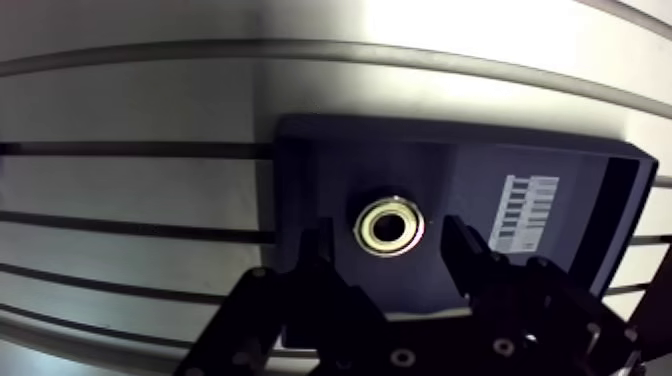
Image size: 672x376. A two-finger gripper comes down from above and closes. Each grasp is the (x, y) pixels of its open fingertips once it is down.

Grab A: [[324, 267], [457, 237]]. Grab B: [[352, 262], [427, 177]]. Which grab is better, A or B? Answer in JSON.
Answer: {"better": "B", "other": "slips"}

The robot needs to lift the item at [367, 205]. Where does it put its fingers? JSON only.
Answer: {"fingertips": [[333, 238], [436, 204]]}

